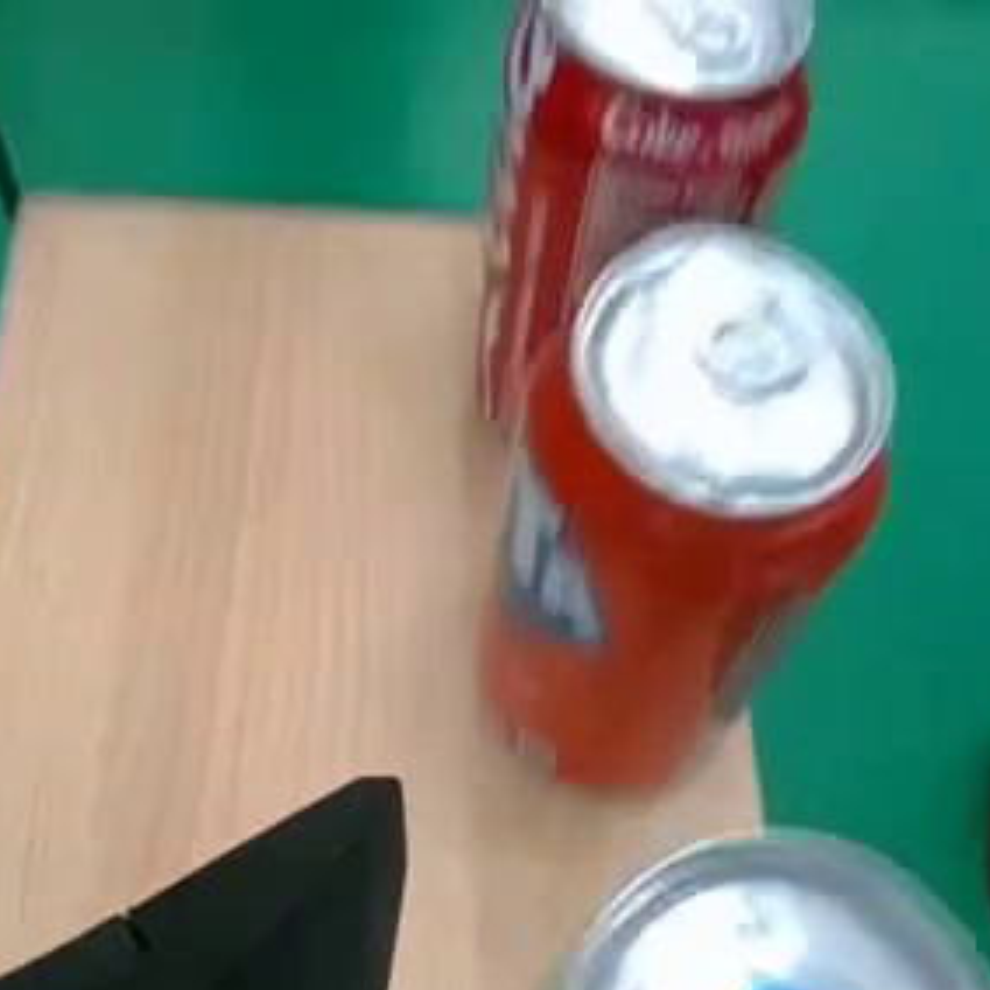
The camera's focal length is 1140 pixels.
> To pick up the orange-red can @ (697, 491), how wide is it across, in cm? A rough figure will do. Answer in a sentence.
Width-wise, the orange-red can @ (697, 491) comes in at 6 cm.
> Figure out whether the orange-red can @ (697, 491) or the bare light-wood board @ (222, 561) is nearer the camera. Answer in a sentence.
Of the bare light-wood board @ (222, 561) and the orange-red can @ (697, 491), the one in front from the camera's view is the orange-red can.
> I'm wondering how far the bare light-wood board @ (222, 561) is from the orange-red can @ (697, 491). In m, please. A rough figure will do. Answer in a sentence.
The 3D distance between the orange-red can @ (697, 491) and the bare light-wood board @ (222, 561) comes to 0.16 m.
